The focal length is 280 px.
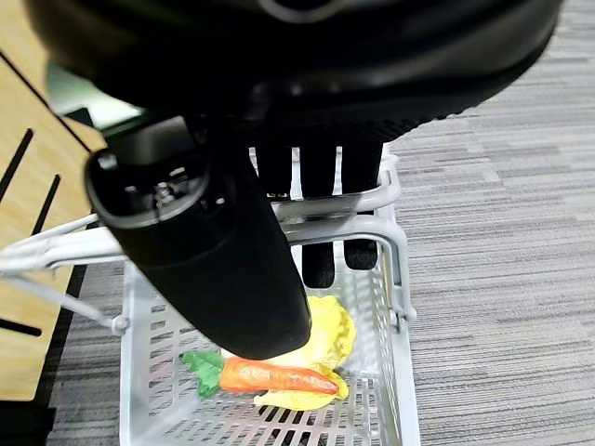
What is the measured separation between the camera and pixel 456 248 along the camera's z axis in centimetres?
65.9

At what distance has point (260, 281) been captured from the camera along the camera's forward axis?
0.229 ft

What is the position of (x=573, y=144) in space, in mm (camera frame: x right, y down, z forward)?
(788, -250, 795)

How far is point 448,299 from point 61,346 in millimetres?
819

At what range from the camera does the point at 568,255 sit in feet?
2.07

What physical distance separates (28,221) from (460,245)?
898 millimetres

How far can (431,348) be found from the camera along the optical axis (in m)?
0.56

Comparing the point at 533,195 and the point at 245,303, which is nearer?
the point at 245,303

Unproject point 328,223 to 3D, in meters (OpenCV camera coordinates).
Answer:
(0.011, -0.003, 0.101)

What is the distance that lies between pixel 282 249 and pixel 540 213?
0.86 meters

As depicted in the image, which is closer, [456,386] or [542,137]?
[456,386]

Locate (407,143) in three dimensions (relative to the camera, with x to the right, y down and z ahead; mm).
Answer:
(331, -265, 842)

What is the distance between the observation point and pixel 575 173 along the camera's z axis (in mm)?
744

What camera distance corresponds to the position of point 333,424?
1.026 ft

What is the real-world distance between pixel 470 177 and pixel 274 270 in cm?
85.3

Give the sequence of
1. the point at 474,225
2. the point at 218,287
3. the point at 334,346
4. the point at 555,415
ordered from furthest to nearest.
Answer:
the point at 474,225, the point at 555,415, the point at 334,346, the point at 218,287

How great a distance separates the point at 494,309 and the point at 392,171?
631mm

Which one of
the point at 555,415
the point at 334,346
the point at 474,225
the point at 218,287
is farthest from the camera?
the point at 474,225

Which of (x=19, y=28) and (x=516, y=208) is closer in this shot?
(x=19, y=28)

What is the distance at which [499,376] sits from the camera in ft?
1.72

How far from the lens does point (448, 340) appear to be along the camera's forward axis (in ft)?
1.84

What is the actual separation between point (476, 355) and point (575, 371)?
0.18m

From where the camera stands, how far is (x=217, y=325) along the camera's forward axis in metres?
0.07
